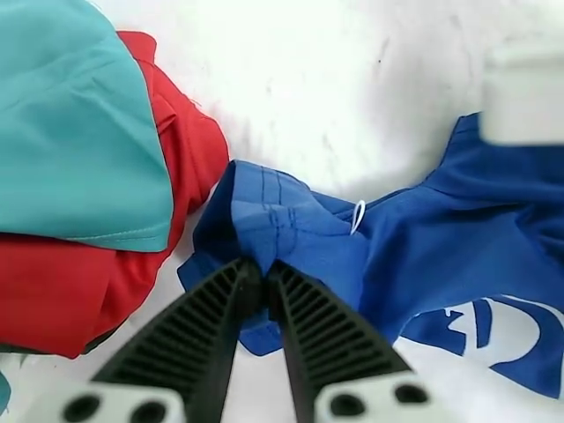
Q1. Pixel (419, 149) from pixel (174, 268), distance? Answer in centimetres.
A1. ~17 cm

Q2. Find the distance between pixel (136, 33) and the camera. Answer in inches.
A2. Looks like 9 in.

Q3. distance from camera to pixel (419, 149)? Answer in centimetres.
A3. It's roughly 24 cm from the lens.

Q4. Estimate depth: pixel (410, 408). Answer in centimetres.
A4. Around 7 cm.

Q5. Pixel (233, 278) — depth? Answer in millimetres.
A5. Approximately 123 mm.

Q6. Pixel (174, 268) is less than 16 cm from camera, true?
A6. No

